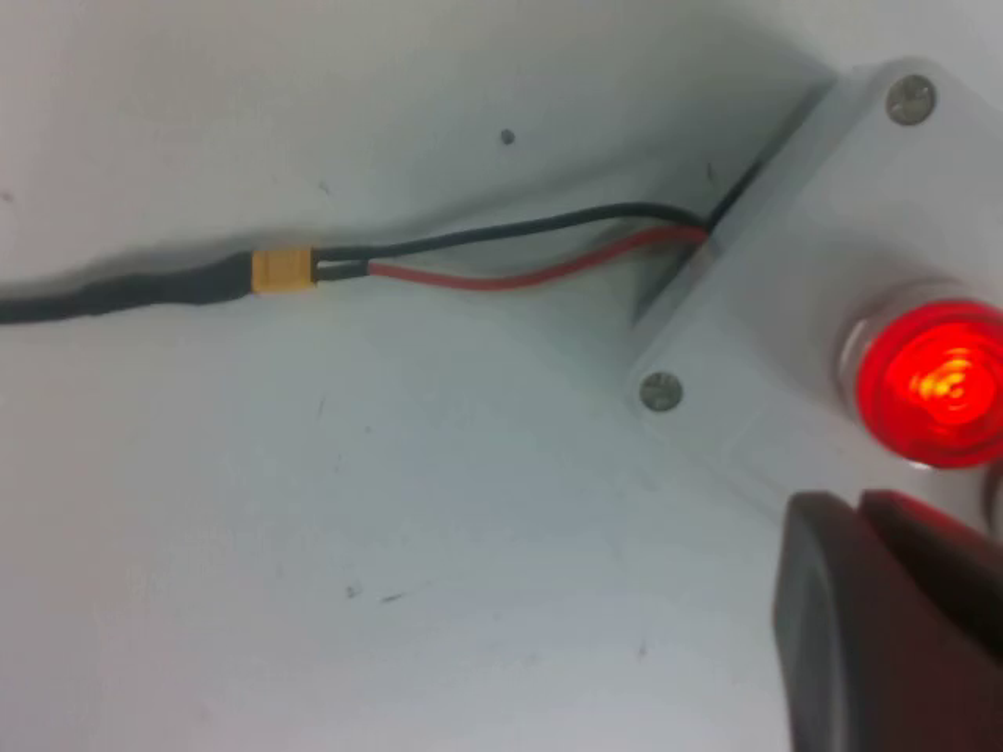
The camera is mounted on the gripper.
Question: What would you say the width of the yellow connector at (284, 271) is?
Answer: roughly 0.4 in

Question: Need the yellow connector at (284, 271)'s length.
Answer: I'd say 0.6 in.

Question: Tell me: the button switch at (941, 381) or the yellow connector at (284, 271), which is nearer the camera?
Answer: The button switch is nearer the lens.

